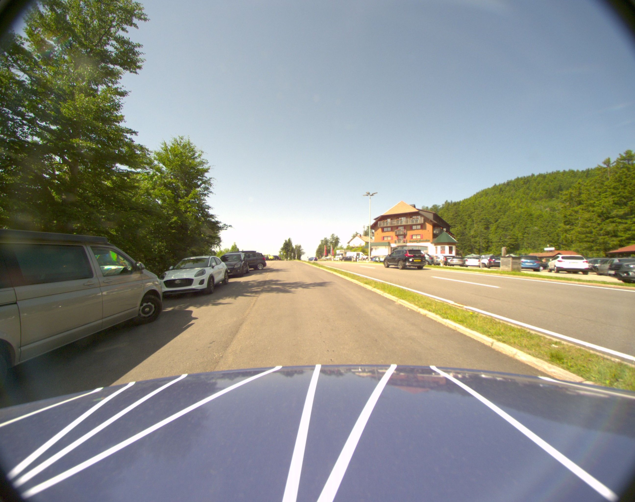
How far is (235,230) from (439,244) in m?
60.7

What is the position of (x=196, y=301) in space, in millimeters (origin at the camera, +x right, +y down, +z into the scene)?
(-4536, 1767, 8275)

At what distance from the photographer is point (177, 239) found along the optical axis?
12.8 metres

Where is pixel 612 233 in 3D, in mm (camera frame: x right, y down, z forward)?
(52090, -3569, 39538)

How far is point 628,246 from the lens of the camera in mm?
35863

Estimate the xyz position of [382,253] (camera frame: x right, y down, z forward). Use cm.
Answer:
(2097, -14, 7343)

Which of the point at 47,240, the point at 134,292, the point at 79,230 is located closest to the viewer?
the point at 134,292

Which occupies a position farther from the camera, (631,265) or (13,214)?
(631,265)

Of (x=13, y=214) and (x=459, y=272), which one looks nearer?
(x=13, y=214)

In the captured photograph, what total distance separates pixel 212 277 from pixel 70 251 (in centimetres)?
568

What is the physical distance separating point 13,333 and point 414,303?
7.29 m

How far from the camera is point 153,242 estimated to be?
1462 cm

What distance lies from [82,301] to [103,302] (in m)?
0.36

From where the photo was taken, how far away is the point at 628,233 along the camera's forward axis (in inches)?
1506

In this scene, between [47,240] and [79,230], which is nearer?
[47,240]

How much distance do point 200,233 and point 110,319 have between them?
1312 centimetres

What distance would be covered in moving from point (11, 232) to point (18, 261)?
4765 mm

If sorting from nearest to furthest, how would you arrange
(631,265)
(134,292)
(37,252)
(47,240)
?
(37,252) → (134,292) → (47,240) → (631,265)

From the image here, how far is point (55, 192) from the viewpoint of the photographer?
20.9 ft

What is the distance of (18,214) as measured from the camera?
5396 mm

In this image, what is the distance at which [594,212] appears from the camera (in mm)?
40807

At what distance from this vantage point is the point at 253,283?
39.6 feet

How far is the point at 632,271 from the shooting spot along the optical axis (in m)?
9.06
